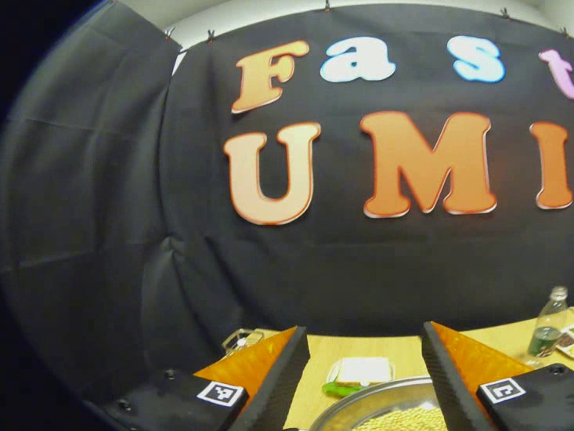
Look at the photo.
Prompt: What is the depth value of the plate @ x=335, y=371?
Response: 0.457 meters

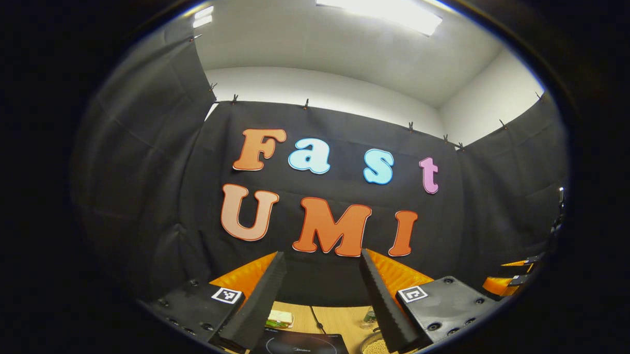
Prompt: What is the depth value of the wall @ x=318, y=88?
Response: 1.969 meters

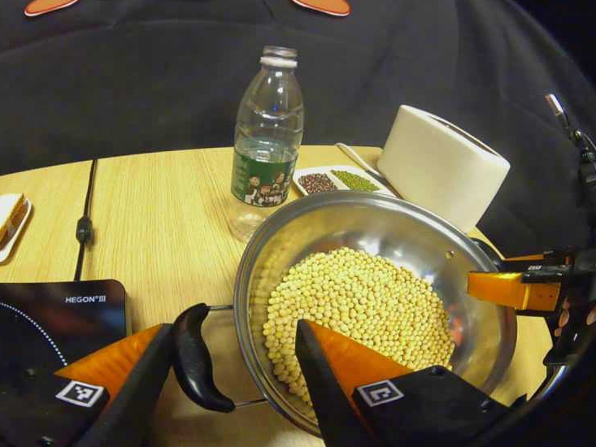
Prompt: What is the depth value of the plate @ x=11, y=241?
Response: 0.164 meters

